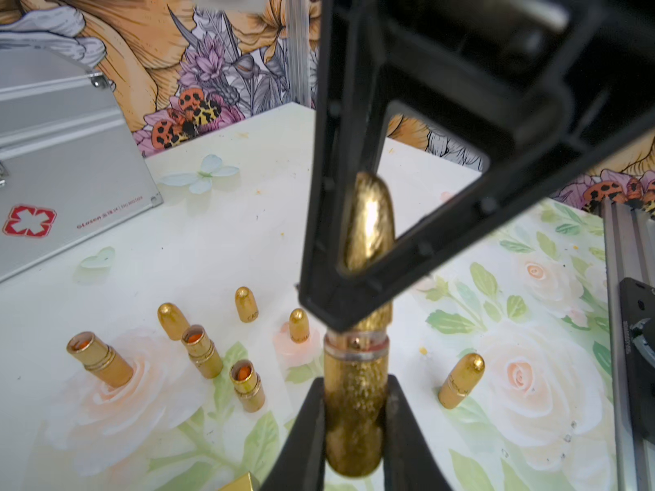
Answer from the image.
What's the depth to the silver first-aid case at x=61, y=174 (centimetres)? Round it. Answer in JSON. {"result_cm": 30}
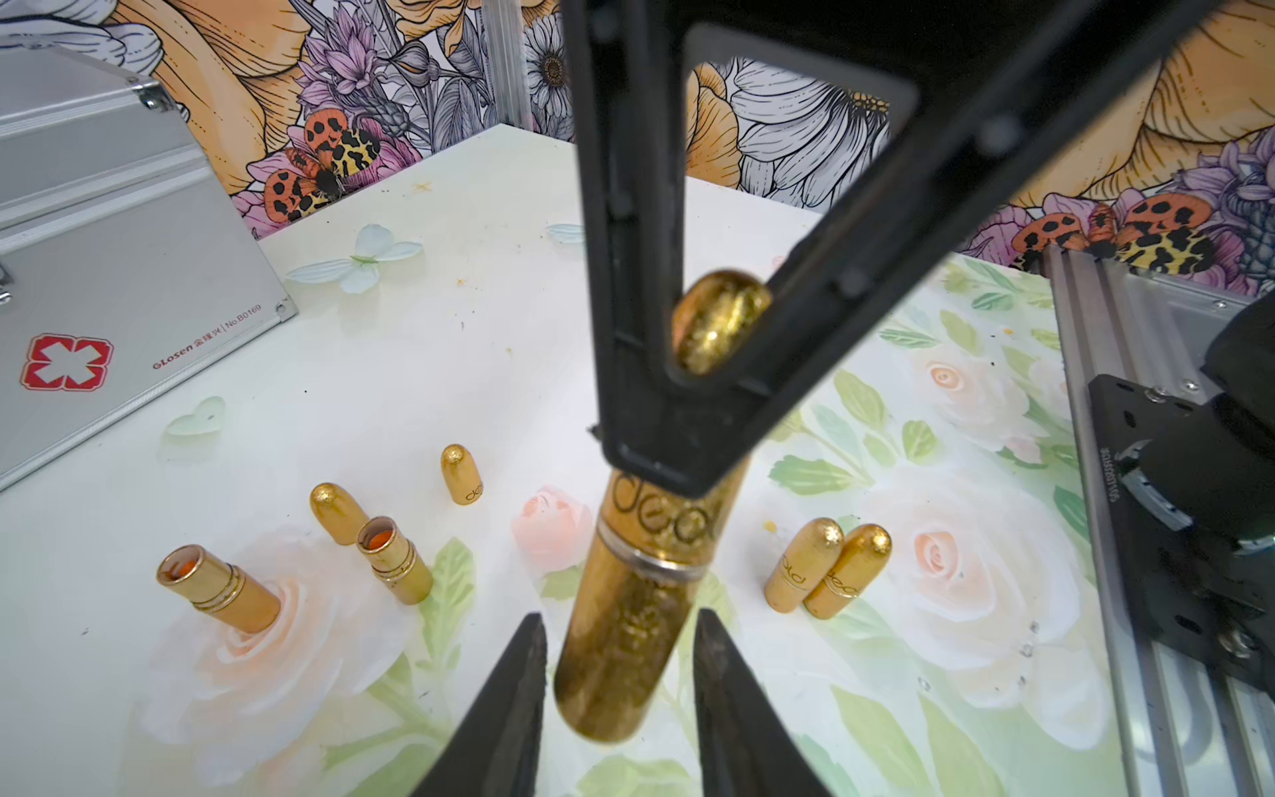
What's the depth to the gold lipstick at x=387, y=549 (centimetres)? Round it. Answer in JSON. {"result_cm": 20}
